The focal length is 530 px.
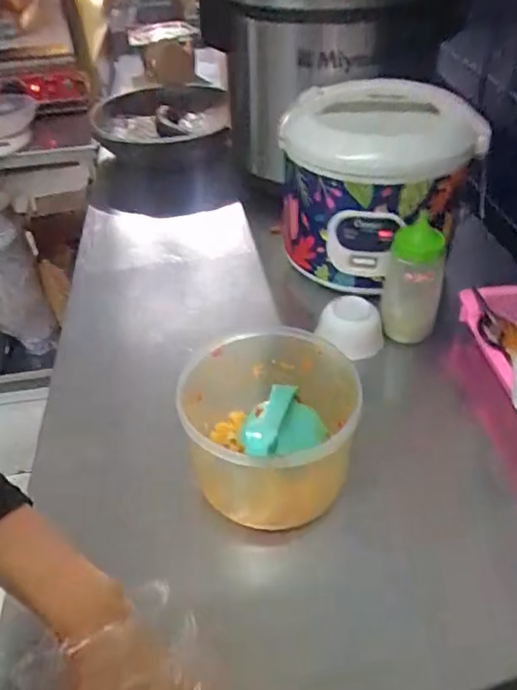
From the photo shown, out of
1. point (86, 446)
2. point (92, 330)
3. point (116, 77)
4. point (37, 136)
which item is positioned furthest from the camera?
point (116, 77)

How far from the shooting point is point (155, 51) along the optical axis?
140.5 centimetres

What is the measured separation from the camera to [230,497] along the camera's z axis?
525 millimetres

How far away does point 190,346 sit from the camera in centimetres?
71.7

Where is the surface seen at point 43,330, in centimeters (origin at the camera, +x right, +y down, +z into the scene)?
(-70.2, -4.9, 173.0)

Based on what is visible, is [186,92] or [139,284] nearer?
[139,284]

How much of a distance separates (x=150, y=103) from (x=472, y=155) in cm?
76.6

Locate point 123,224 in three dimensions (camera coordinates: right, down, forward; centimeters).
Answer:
(-25.9, -23.2, 101.8)

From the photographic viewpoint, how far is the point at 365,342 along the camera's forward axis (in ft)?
2.23

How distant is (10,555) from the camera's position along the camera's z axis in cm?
32.3

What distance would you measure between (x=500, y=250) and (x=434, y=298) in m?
0.55

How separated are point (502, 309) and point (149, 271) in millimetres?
529

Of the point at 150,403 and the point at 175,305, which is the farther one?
the point at 175,305

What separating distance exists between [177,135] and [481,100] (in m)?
0.60

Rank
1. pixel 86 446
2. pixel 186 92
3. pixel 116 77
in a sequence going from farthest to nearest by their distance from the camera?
1. pixel 116 77
2. pixel 186 92
3. pixel 86 446

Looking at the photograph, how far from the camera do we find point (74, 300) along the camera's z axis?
81.1 cm

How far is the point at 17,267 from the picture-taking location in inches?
59.76

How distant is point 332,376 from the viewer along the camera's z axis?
21.67 inches

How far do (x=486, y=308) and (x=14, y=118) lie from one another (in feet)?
3.64

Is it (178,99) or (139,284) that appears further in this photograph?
(178,99)

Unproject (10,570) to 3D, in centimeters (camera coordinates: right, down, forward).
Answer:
(-15.1, 13.8, 32.4)

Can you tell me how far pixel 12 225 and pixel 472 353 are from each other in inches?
48.56

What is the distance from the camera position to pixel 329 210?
0.68 m
